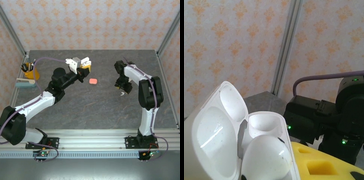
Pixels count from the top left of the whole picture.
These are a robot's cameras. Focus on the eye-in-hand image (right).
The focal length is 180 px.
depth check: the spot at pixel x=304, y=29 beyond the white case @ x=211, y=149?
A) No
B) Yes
B)
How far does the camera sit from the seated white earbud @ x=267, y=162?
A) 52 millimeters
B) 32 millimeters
A)
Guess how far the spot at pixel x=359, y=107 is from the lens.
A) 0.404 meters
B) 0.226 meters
B)
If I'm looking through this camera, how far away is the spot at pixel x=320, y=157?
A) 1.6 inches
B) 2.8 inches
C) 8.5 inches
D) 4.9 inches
B)
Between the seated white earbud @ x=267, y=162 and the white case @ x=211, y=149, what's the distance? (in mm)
18 millimeters
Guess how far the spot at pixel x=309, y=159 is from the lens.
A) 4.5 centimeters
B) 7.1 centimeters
B)
